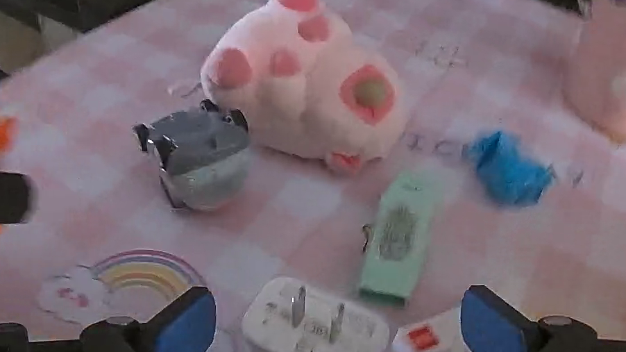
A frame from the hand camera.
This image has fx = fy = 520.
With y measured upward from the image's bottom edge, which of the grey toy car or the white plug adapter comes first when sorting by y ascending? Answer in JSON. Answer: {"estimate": "the white plug adapter"}
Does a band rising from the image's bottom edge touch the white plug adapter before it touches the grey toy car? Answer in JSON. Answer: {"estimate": "yes"}
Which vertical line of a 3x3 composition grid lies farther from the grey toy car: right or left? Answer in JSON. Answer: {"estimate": "right"}
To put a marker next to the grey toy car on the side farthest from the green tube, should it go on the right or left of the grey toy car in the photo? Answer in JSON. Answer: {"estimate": "left"}
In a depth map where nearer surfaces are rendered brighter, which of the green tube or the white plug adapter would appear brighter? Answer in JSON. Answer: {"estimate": "the white plug adapter"}
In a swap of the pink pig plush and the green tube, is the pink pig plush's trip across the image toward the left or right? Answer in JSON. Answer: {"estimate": "right"}
